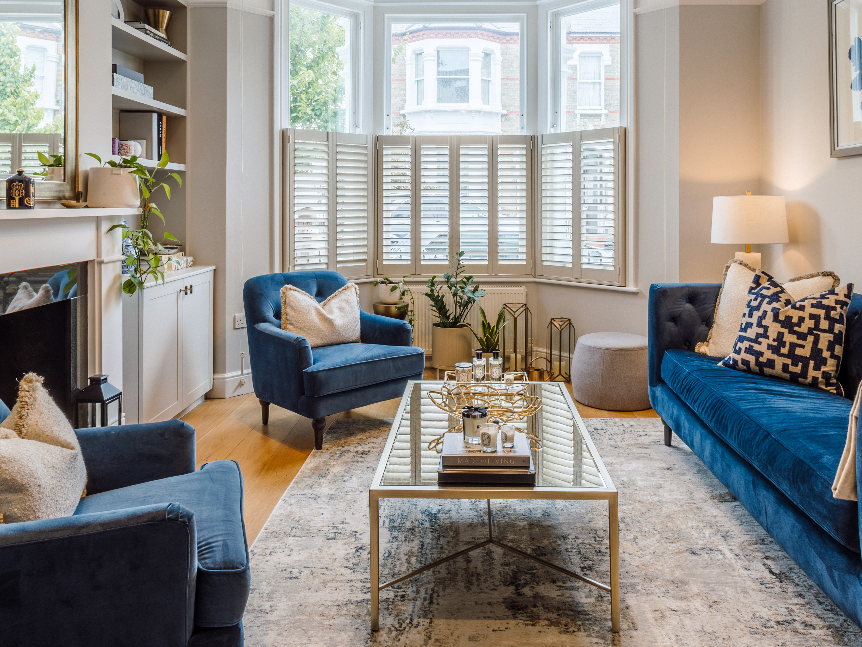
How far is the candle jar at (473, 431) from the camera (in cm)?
240.8
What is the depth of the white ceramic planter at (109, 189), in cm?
327.3
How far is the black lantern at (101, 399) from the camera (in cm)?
286.3
